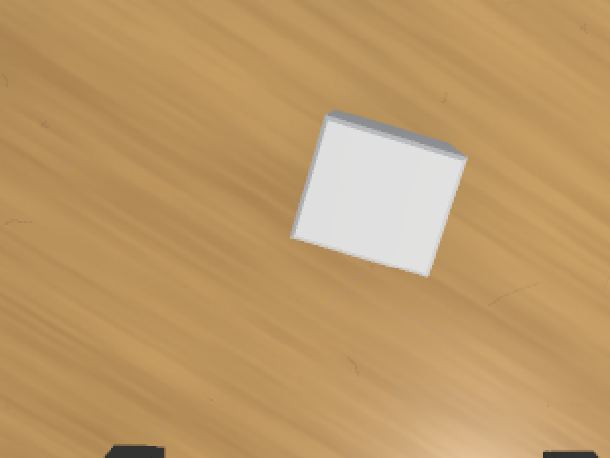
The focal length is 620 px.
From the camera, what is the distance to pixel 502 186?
0.611 ft

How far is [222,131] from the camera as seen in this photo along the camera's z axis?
192 millimetres

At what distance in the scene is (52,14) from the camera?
18.9 cm

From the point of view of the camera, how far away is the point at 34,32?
19.1 cm

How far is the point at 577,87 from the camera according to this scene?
0.177m

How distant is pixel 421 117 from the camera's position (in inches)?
7.25

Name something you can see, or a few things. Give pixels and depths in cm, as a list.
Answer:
- block [378,192]: 15.0 cm
